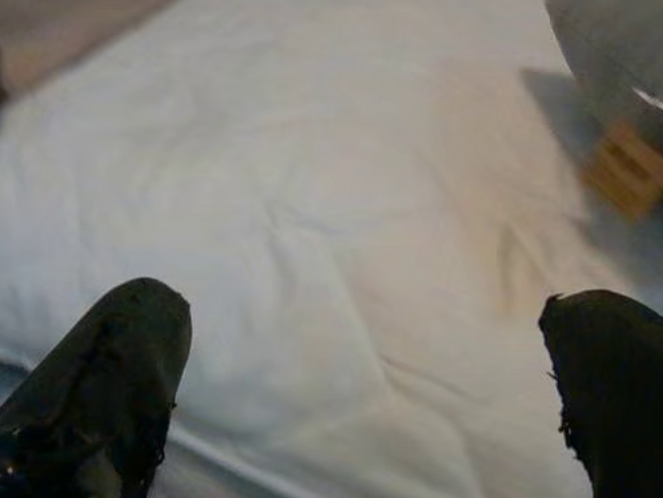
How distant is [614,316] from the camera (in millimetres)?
83

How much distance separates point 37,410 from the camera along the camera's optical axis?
0.06m

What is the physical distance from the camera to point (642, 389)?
7.4 centimetres

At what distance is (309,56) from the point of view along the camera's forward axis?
0.47 m

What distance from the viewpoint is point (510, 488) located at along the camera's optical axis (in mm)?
279

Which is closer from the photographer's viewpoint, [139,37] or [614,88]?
[614,88]

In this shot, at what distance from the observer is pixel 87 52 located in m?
0.46

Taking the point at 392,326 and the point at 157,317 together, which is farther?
the point at 392,326

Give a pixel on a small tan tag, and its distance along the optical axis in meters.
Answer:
(627,168), 0.289 meters

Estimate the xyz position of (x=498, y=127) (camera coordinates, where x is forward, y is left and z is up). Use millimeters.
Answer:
(423, -130, 95)

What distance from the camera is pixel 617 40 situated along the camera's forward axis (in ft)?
1.02

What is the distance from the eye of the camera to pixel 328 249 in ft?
1.07

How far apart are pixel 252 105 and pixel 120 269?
0.17m

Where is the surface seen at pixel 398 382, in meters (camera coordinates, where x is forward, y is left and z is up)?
(0.292, -0.036, -0.073)

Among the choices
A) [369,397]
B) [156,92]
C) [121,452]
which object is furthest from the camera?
[156,92]

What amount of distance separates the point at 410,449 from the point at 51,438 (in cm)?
25.4

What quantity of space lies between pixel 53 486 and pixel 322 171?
31.9cm

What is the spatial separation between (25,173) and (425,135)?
276 millimetres
